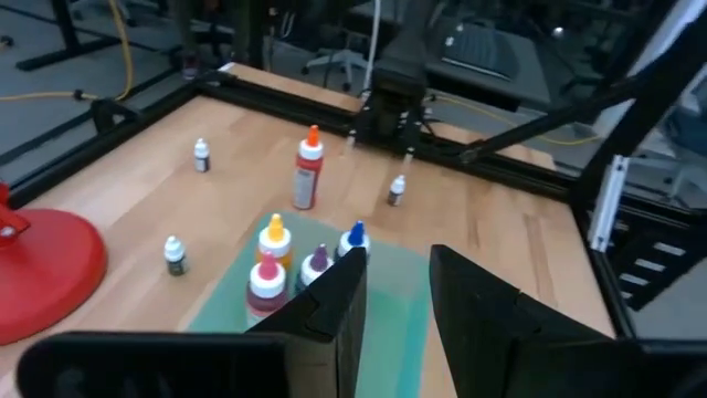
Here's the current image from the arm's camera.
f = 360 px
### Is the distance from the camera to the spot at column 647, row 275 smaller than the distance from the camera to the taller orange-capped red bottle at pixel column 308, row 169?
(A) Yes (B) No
B

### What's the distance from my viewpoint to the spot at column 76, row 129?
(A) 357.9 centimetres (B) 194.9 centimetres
B

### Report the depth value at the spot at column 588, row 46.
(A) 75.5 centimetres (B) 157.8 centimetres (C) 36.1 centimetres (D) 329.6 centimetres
D

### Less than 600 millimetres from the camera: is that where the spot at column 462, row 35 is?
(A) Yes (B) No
B

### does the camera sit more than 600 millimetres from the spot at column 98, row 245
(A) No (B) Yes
A

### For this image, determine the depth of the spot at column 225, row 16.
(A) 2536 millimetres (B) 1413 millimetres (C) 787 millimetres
A

